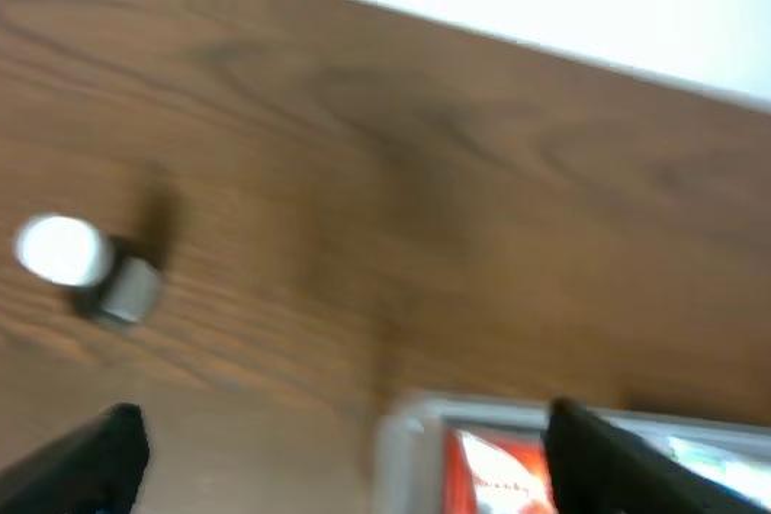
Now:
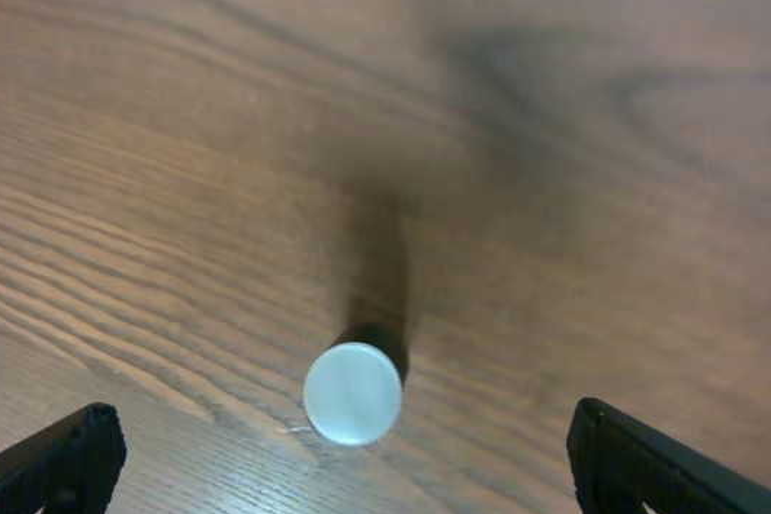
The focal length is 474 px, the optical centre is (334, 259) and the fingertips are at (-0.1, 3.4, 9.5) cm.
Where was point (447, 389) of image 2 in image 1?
[195, 294]
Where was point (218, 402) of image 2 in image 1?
[11, 328]
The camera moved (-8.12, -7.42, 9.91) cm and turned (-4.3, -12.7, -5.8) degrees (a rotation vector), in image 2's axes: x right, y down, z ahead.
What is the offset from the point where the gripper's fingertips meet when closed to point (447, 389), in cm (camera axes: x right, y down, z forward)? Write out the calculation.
Same point in image 1: (195, 294)
Lens distortion: small
Without the rotation = (195, 294) rotated by (4.3, 12.7, 5.8) degrees = (303, 249)
Shift in x = 303 - 447 = -144 px
Pixels from centre = 303 - 334 = -31 px
Depth = (focal length * move right - pixels from centre * move ahead) / shift = (474 * (-8.12) - (-31) * 9.91) / (-144) = (-3848.88 - (-307.21)) / (-144) = -3541.67 / (-144) = 24.6 cm
Right of the camera = (x - centre x) * depth / focal length = (447 - 334) * 24.6 / 474 = 5.9 cm
Down from the camera = (y - centre y) * depth / focal length = (389 - 259) * 24.6 / 474 = 6.7 cm
Offset = (right, down, depth) - fingertips = (5.9, 6.7, 24.6) - (-0.1, 3.4, 9.5) = (6.0, 3.3, 15.1) cm
Between the fingers? no
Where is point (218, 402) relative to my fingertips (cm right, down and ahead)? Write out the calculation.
Same point in image 1: (11, 328)
Lens distortion: small
Without the rotation = (11, 328) rotated by (4.3, 12.7, 5.8) degrees = (145, 262)
Shift in y = 262 - 402 = -140 px
Pixels from centre = 262 - 259 = 3 px
Depth = (focal length * move down - pixels from centre * move ahead) / shift = (474 * (-7.42) - 3 * 9.91) / (-140) = (-3517.08 - 29.73) / (-140) = -3546.81 / (-140) = 25.3 cm
Right of the camera = (x - centre x) * depth / focal length = (218 - 334) * 25.3 / 474 = -6.2 cm
Down from the camera = (y - centre y) * depth / focal length = (402 - 259) * 25.3 / 474 = 7.6 cm
Offset = (right, down, depth) - fingertips = (-6.2, 7.6, 25.3) - (-0.1, 3.4, 9.5) = (-6.1, 4.2, 15.8) cm
Between the fingers? no
